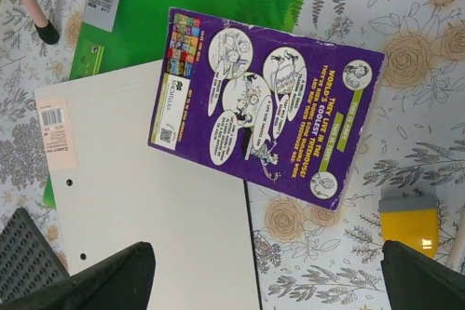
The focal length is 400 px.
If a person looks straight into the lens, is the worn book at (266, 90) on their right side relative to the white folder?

no

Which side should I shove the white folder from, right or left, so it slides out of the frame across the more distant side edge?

left

